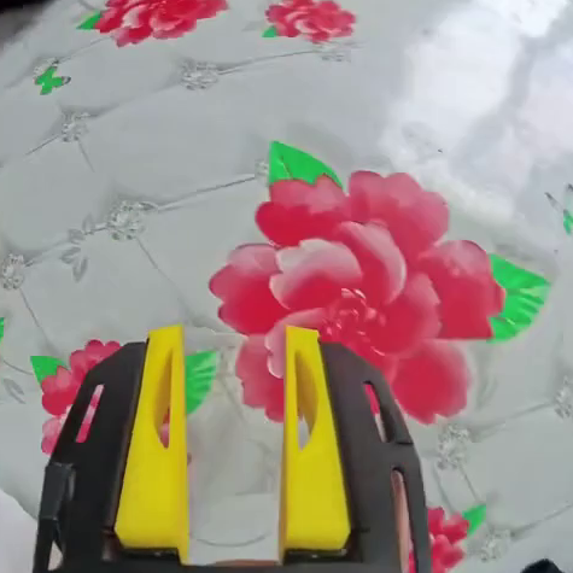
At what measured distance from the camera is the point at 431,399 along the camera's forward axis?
27.3 centimetres

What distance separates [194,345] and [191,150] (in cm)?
18.2

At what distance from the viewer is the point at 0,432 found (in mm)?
246

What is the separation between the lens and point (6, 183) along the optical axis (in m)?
0.29

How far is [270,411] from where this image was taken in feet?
0.88

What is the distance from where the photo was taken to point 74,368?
0.867 ft

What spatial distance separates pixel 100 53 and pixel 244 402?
0.43m

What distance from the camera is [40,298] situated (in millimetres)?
273

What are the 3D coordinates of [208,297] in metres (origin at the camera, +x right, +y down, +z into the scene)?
(-0.065, 0.009, 0.280)

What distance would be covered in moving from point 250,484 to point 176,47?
0.45 meters

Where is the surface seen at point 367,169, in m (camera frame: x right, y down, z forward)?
(0.075, -0.105, 0.302)

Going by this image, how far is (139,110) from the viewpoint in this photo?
1.013 ft

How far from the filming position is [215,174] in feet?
0.98

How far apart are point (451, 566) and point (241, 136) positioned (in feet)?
1.50

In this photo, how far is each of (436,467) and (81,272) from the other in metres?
0.37

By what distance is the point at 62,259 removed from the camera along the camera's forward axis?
11.03 inches

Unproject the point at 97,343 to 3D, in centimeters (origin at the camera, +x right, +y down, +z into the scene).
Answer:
(-16.9, 4.8, 26.9)

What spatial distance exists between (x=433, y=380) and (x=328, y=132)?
237 mm
